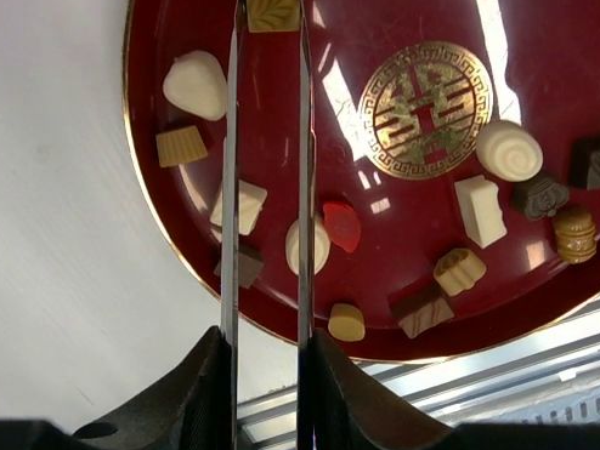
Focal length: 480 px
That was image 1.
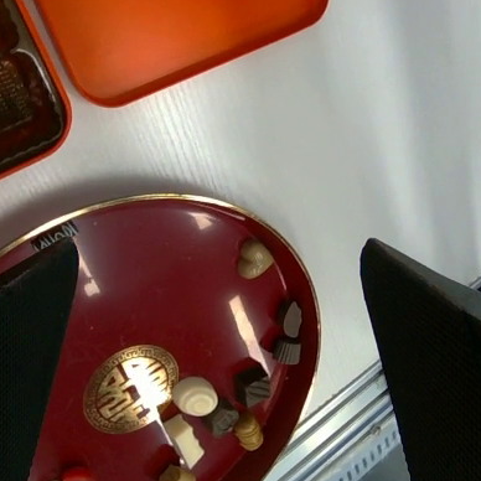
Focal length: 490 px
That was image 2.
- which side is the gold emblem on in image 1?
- right
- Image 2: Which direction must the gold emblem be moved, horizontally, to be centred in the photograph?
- right
